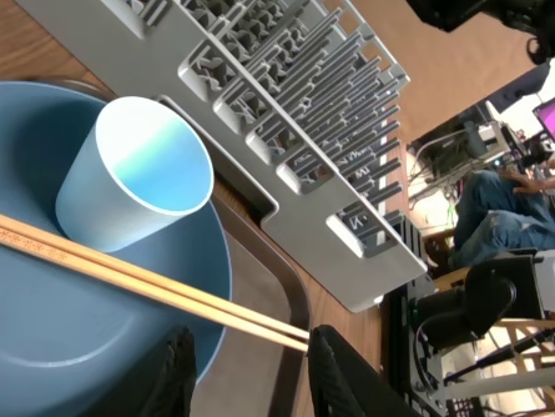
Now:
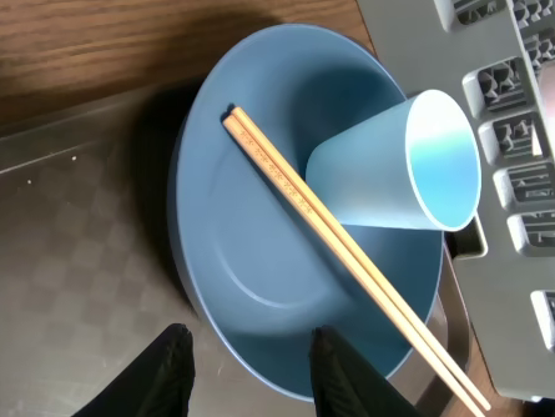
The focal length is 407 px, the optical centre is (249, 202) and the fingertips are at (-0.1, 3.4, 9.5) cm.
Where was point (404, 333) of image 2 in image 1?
[211, 318]
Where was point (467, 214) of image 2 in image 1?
[206, 191]
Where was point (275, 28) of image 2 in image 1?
out of view
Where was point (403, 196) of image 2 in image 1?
[129, 205]
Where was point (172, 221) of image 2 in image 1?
out of view
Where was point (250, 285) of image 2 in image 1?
[38, 356]
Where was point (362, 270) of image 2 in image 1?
[145, 284]
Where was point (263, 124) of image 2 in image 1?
out of view
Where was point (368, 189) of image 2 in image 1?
[105, 213]
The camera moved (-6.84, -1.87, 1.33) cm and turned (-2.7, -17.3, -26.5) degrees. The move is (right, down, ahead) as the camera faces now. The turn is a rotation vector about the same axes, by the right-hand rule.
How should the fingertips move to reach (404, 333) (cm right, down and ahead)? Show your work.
Match in image 1: (211, 318)
Lens distortion: small
With the camera's turn undone = (211, 318) rotated by (2.7, 17.3, 26.5) degrees = (287, 297)
Disparity in x = 287 - 404 = -117 px
Pixels from centre = 287 - 249 = 38 px
Depth = (focal length × move right - pixels from centre × move ahead) / disparity = (407 × (-6.84) - 38 × 1.33) / (-117) = (-2783.88 - 50.54) / (-117) = -2834.42 / (-117) = 24.2 cm
Right of the camera = (x - centre x) × depth / focal length = (404 - 249) × 24.2 / 407 = 9.2 cm
Down from the camera = (y - centre y) × depth / focal length = (333 - 202) × 24.2 / 407 = 7.8 cm
From the fingertips = (right, down, depth) - fingertips = (9.2, 7.8, 24.2) - (-0.1, 3.4, 9.5) = (9.3, 4.4, 14.7) cm
Would the fingertips close on that exact spot? no
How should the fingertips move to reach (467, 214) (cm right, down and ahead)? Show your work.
Match in image 1: (206, 191)
Lens distortion: small
With the camera's turn undone = (206, 191) rotated by (2.7, 17.3, 26.5) degrees = (340, 182)
Disparity in x = 340 - 467 = -127 px
Pixels from centre = 340 - 249 = 91 px
Depth = (focal length × move right - pixels from centre × move ahead) / disparity = (407 × (-6.84) - 91 × 1.33) / (-127) = (-2783.88 - 121.03) / (-127) = -2904.91 / (-127) = 22.9 cm
Right of the camera = (x - centre x) × depth / focal length = (467 - 249) × 22.9 / 407 = 12.3 cm
Down from the camera = (y - centre y) × depth / focal length = (214 - 202) × 22.9 / 407 = 0.7 cm
From the fingertips = (right, down, depth) - fingertips = (12.3, 0.7, 22.9) - (-0.1, 3.4, 9.5) = (12.4, -2.7, 13.4) cm
Would the fingertips close on that exact spot? no
